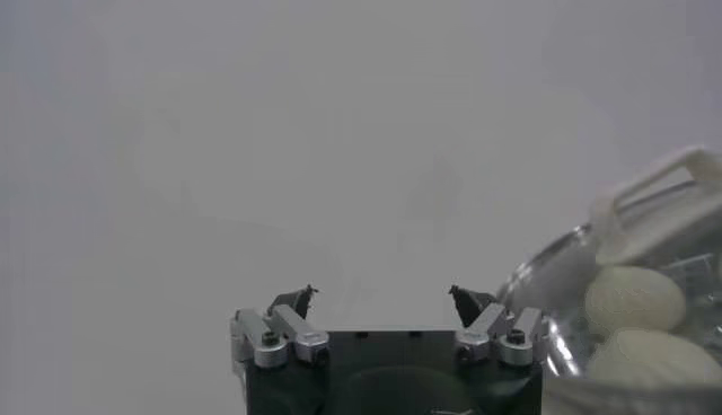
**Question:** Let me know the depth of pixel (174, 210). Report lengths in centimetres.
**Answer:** 47.1 cm

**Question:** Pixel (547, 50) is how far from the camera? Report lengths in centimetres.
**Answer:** 54.8 cm

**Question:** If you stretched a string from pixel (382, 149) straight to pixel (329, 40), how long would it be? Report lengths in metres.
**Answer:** 0.164 m

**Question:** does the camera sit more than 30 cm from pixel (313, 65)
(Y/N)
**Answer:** Y

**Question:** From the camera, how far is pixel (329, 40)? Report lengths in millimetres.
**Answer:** 500 mm

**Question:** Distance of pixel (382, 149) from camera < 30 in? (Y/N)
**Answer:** Y

